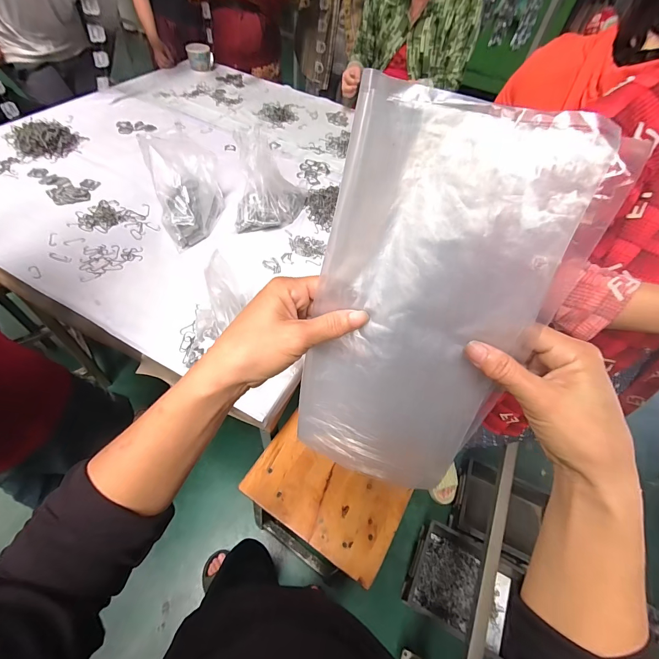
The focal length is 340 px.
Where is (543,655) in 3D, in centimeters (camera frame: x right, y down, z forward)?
(14.6, 22.2, 23.1)

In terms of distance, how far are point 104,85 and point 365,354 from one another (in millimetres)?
1393

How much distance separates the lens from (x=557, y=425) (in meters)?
0.209

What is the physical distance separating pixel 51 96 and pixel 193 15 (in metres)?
0.698

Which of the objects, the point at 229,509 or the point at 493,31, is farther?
the point at 493,31

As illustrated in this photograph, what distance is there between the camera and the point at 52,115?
1.037m

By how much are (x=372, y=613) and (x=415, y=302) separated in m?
1.265

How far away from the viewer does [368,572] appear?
24.00 inches

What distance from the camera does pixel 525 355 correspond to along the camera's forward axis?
234 millimetres

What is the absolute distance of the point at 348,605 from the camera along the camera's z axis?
109.4 centimetres

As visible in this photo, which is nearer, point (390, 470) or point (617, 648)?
point (617, 648)

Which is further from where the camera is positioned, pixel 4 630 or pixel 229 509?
pixel 229 509

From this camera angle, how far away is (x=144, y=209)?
0.863m

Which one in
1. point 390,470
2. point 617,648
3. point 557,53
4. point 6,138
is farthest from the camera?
point 6,138

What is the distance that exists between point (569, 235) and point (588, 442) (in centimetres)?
12.2

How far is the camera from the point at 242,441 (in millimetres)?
1305

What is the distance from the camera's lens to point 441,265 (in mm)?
223

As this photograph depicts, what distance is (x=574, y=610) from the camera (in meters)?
0.218

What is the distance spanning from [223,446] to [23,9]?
1.585m

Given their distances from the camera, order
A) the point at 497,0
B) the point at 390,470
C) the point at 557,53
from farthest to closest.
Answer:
1. the point at 497,0
2. the point at 557,53
3. the point at 390,470

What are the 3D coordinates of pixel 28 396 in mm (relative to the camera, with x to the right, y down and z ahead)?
(-489, 109, 551)

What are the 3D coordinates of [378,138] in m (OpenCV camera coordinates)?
(0.029, -0.113, 0.200)

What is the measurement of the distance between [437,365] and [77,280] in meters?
0.774
